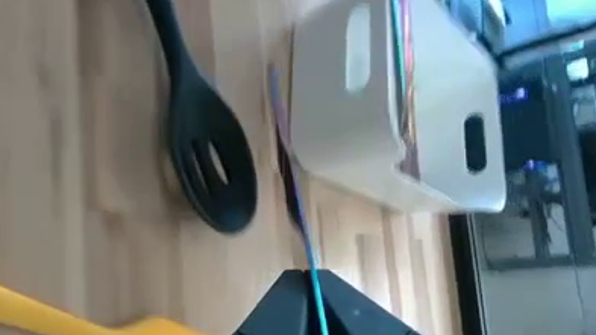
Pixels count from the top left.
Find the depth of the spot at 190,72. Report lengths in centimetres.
About 26.2 centimetres.
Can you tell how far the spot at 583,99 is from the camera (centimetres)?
About 268.1 centimetres.
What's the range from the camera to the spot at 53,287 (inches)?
About 7.7 inches.
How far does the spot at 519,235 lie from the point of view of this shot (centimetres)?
About 291.8 centimetres.
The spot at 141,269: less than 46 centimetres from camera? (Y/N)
Y.
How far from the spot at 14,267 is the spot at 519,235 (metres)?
About 3.094 metres.
